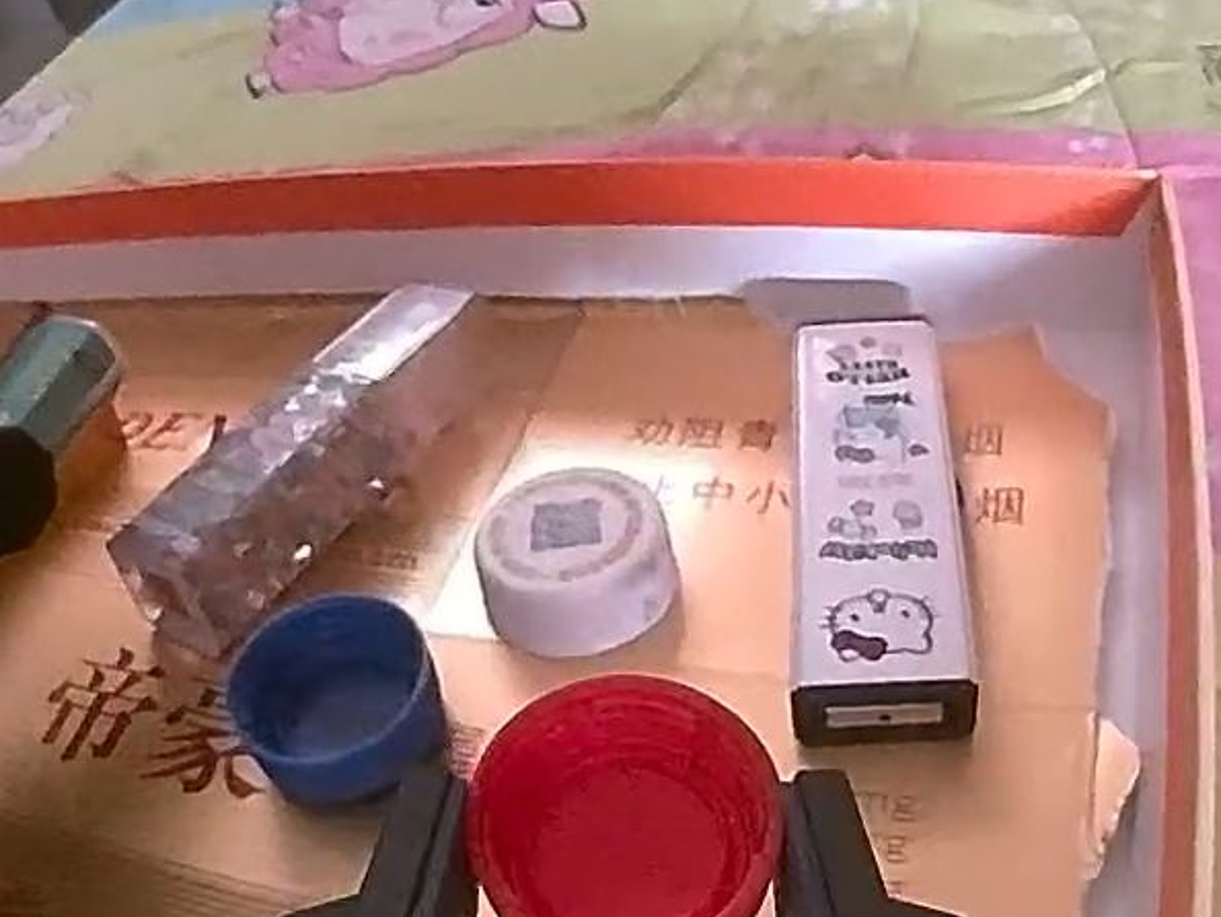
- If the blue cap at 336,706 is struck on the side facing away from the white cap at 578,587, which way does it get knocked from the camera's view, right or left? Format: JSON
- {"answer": "right"}
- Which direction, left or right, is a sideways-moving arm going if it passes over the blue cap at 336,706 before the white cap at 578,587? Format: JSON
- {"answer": "right"}
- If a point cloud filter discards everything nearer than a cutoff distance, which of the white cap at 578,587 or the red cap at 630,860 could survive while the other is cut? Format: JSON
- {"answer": "the white cap"}
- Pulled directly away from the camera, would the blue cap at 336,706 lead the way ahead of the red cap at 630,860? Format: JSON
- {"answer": "yes"}
